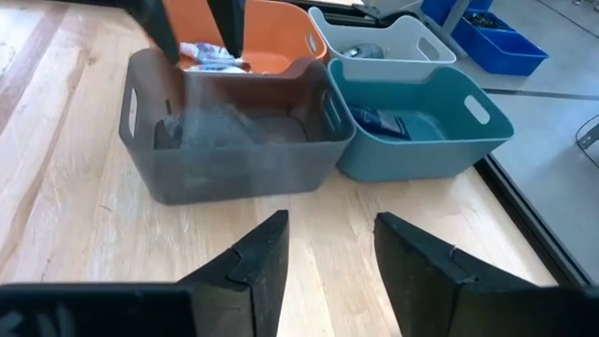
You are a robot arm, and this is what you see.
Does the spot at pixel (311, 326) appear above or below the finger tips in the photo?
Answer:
below
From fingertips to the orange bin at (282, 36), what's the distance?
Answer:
approx. 15.9 in
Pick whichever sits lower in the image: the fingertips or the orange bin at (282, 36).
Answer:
the fingertips
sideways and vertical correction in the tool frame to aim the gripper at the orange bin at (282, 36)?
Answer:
left 1.6 in and up 3.3 in
